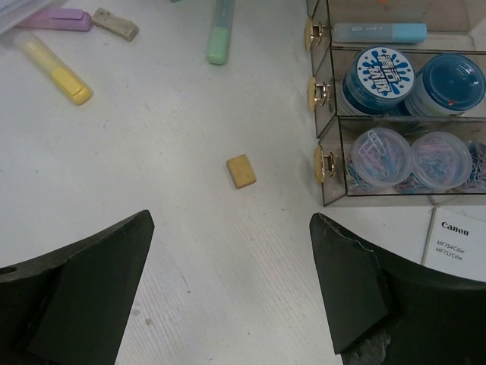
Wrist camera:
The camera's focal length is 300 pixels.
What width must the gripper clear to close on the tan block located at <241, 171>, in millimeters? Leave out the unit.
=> 24
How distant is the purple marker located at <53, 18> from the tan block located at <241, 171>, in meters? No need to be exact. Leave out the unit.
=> 0.30
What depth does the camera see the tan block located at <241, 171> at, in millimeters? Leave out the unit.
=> 323
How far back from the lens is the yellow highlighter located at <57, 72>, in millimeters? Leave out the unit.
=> 338
